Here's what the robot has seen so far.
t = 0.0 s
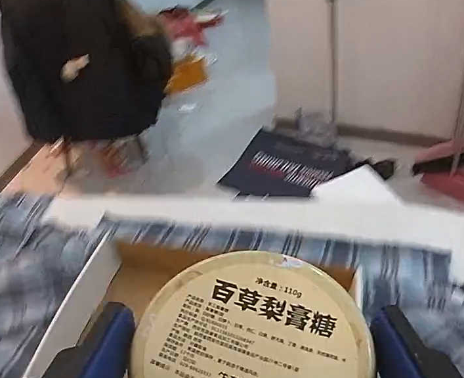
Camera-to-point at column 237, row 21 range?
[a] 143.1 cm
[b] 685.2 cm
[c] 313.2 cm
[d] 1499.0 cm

c

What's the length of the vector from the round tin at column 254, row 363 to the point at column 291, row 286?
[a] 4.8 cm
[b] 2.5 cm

b

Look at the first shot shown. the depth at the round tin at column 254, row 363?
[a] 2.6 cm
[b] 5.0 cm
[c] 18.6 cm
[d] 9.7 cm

d

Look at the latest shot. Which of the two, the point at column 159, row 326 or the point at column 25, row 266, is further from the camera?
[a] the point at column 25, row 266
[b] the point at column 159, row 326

a

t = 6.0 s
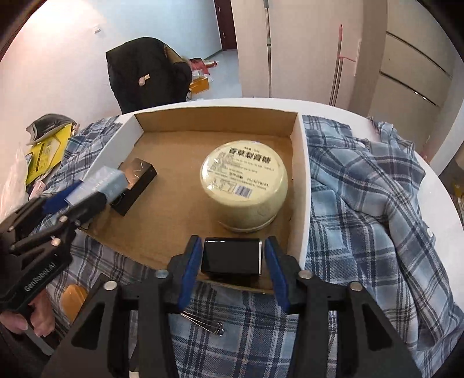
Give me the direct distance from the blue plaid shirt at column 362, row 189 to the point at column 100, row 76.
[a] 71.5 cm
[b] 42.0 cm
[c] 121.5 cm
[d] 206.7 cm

d

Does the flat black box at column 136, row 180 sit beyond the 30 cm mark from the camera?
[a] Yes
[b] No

b

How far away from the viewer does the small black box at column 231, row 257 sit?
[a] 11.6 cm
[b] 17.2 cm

a

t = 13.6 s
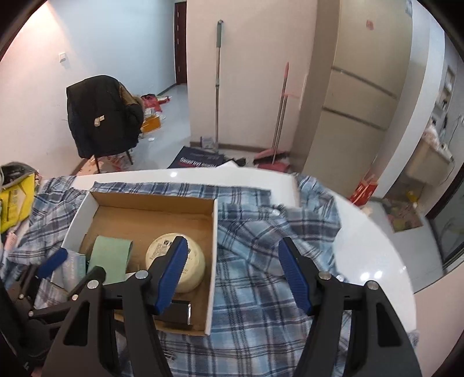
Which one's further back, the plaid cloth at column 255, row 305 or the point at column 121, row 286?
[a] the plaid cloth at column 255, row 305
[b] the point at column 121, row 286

a

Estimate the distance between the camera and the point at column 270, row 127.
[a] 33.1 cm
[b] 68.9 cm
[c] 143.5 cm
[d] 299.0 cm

c

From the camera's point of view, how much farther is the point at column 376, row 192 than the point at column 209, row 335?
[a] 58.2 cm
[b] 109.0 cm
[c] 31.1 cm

b

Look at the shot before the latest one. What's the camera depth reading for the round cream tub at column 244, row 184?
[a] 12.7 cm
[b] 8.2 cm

a

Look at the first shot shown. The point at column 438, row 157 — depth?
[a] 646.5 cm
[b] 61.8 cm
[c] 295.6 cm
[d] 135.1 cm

d

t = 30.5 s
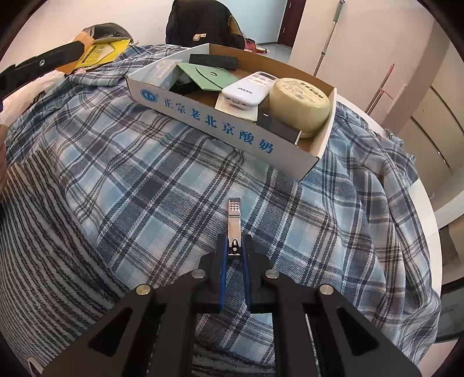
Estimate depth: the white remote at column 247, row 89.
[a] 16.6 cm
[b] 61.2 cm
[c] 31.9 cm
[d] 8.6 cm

a

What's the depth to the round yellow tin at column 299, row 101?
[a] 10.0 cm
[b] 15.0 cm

b

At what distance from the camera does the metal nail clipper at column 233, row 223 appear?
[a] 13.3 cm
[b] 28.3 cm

a

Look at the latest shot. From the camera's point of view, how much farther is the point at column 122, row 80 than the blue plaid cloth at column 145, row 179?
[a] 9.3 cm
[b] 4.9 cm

a

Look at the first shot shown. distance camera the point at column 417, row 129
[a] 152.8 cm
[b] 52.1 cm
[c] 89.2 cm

a

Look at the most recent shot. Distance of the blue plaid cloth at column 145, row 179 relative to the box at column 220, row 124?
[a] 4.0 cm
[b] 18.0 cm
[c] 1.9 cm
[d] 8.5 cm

d

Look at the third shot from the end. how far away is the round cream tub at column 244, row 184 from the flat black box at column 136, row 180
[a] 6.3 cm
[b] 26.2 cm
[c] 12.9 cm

c

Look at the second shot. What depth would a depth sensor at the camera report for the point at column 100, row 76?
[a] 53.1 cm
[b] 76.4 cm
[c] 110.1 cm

c

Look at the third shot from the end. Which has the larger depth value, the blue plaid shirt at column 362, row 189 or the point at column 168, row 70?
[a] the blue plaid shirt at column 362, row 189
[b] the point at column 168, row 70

b

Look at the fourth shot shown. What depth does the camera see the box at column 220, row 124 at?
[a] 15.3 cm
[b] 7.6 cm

a

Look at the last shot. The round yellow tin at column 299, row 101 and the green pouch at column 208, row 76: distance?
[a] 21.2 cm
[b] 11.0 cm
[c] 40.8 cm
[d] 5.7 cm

b

